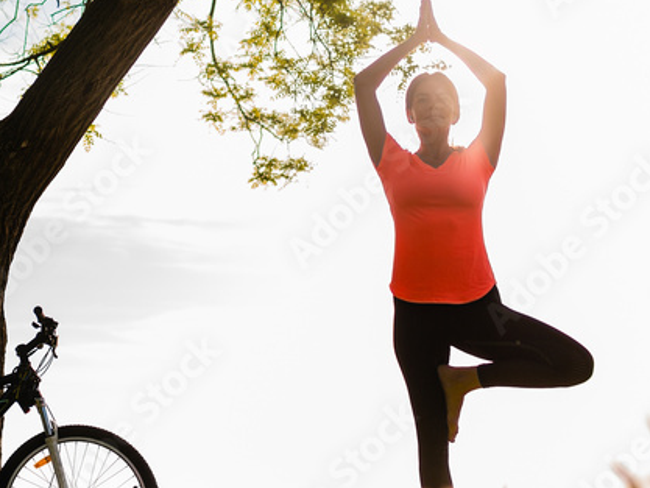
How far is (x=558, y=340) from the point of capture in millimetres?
6107

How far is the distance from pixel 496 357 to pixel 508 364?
8cm

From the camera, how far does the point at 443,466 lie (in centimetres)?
610

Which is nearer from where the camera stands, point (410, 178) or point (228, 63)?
point (410, 178)

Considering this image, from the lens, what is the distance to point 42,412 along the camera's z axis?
629 cm

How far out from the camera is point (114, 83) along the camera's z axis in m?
7.34

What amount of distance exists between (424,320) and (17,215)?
9.80 ft

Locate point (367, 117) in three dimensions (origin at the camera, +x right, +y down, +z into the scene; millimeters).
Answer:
(244, -762, 6397)

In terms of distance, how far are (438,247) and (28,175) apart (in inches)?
116

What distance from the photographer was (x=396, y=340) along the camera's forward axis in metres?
6.11

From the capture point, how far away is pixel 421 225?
6010mm

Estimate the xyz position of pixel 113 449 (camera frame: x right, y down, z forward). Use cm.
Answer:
(-127, 123, 623)

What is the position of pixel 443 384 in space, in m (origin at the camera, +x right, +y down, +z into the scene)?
(0.65, 0.79, 6.07)

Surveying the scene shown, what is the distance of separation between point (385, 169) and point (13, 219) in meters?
2.67

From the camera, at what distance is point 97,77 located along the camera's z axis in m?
7.15

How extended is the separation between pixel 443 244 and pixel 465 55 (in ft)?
4.01

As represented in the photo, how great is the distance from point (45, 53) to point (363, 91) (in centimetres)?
538

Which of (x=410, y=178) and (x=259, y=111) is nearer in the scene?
(x=410, y=178)

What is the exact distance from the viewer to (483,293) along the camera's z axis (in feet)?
19.9

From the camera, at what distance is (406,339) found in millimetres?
6052
